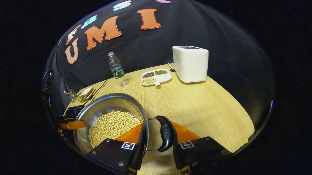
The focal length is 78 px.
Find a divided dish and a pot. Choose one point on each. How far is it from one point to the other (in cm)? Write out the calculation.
Divided dish: pixel (156, 76), depth ≈ 40.4 cm
Pot: pixel (104, 104), depth ≈ 22.1 cm
Difference in the image plane ≈ 22.1 cm
Depth difference = 40.4 - 22.1 = 18.3 cm
Total distance = sqrt(difference in the image plane^2 + depth difference^2) = sqrt(22.1^2 + 18.3^2) = 28.7 cm
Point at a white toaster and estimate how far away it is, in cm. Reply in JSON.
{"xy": [191, 63], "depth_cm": 26.3}
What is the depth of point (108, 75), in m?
0.631
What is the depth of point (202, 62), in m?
0.249
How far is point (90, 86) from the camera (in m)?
0.552
